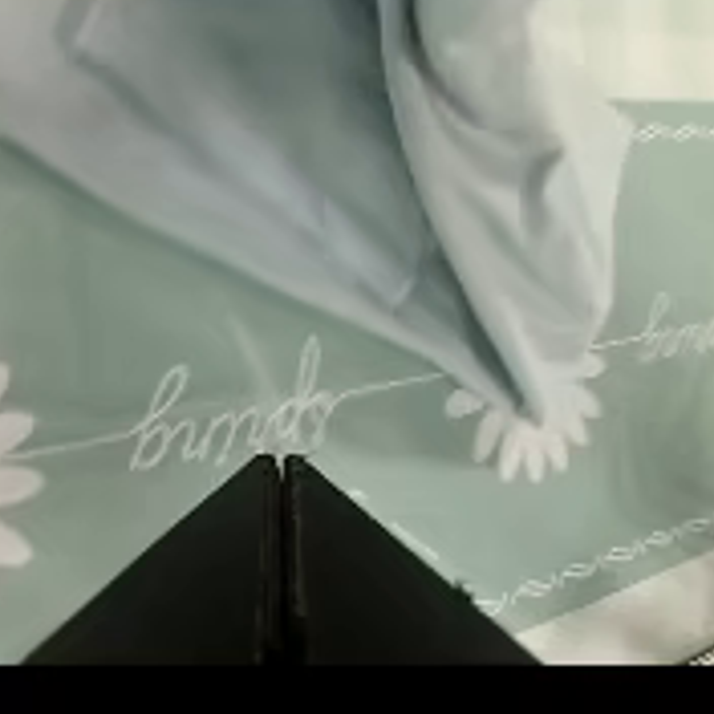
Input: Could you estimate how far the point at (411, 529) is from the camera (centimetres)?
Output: Close to 43.4 centimetres.
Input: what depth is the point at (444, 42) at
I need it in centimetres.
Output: That's 46.0 centimetres.
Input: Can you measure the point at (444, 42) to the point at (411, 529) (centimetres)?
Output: I get 22.6 centimetres.
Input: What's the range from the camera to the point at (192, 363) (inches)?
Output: Roughly 14.5 inches from the viewpoint.
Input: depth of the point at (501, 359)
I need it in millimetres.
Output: 475 millimetres.
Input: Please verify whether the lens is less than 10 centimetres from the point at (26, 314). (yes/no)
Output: no
